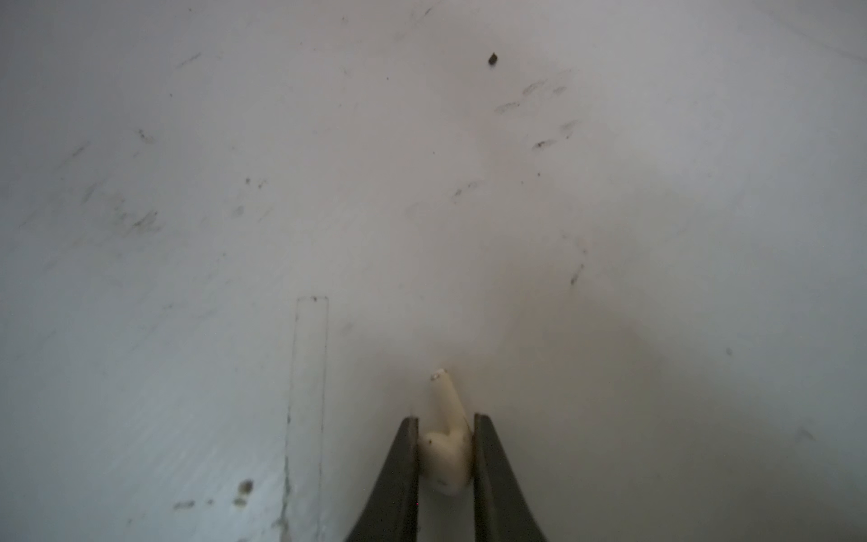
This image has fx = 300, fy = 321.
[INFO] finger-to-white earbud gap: 0.005 metres
